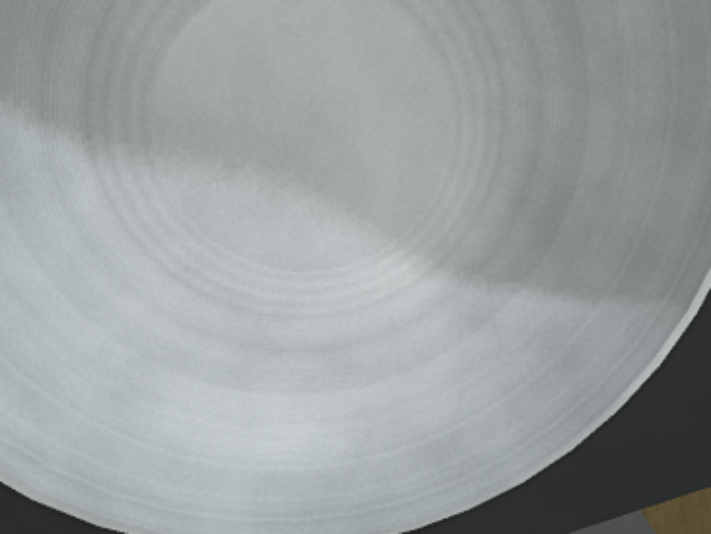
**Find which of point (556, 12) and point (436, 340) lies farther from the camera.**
point (436, 340)

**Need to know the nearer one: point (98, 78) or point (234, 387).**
point (98, 78)

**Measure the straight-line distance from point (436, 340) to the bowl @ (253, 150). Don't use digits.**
eight centimetres

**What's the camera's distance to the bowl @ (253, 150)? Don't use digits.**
nineteen centimetres

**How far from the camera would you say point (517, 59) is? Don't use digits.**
nineteen centimetres

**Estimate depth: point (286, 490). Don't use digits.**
twenty centimetres

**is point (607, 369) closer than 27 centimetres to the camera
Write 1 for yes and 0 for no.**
1

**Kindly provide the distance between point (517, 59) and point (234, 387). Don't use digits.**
twelve centimetres

